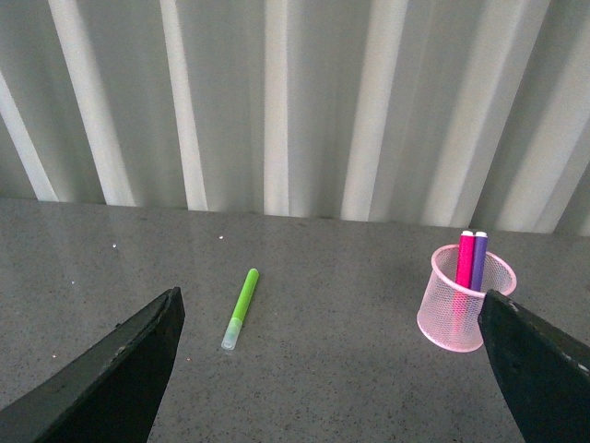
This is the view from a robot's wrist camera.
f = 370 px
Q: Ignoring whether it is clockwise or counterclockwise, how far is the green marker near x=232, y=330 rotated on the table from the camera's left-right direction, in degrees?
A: 81°
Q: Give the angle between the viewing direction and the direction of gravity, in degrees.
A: 59°
